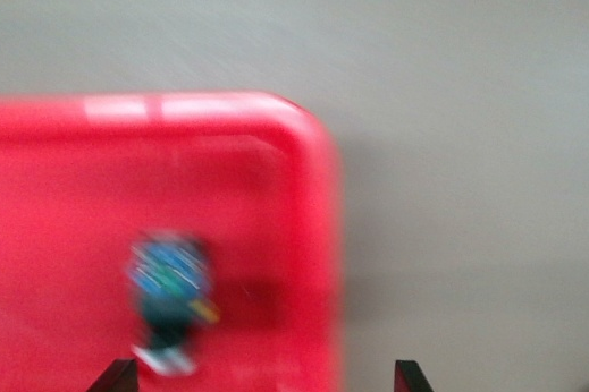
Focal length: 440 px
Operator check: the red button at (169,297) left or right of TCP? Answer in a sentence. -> The answer is left.
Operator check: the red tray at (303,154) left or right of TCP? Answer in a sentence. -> The answer is right.
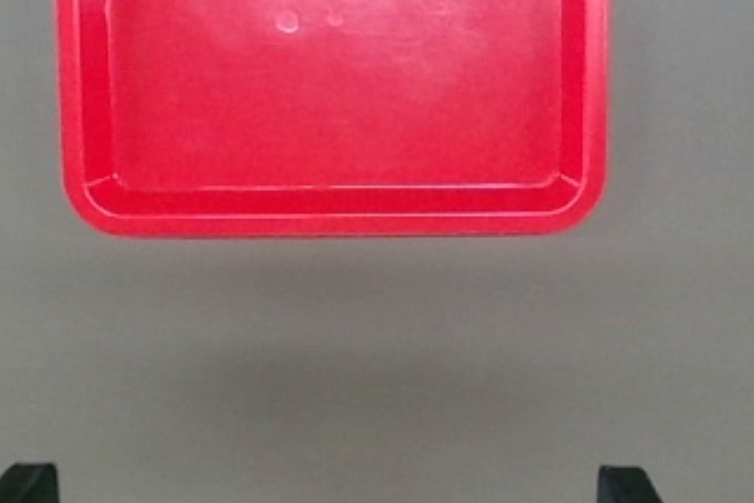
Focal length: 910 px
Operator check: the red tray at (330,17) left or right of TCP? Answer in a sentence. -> The answer is left.
